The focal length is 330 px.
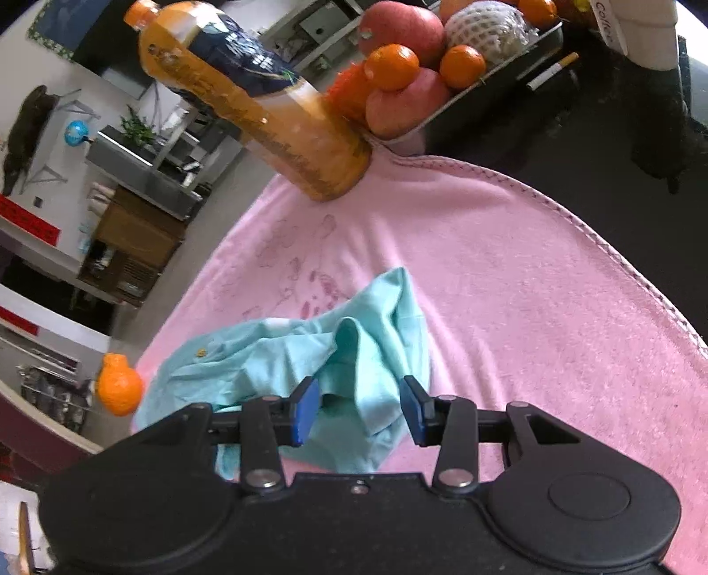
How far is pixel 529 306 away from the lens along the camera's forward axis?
16.5 cm

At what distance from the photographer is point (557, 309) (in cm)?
15.4

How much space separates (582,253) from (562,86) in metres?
0.177

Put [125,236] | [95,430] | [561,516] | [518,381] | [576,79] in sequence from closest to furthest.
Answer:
[561,516]
[518,381]
[576,79]
[125,236]
[95,430]

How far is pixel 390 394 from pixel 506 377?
0.208 ft

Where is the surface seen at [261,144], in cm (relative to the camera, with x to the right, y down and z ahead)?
(-9.1, -14.7, 26.4)

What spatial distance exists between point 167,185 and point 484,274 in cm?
229.1

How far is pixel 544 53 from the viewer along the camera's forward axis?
19.4 cm

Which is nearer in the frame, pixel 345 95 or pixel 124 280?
pixel 345 95

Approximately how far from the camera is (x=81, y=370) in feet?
8.751

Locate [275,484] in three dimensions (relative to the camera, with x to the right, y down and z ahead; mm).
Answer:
(-16, 34, 54)

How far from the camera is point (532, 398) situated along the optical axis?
145 millimetres

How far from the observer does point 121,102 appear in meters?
1.416

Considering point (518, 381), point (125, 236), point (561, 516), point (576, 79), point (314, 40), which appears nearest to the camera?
point (561, 516)

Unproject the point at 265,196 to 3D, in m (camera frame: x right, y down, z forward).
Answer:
(-0.132, -0.151, 0.423)

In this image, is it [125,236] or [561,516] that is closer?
[561,516]

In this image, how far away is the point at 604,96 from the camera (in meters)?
0.171

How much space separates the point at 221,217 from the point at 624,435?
6.238 feet

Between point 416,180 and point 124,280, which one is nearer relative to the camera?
point 416,180

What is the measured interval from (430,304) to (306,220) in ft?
0.607

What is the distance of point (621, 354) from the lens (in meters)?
0.123

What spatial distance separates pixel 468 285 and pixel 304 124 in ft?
0.647

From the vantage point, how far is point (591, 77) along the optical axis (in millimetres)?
182
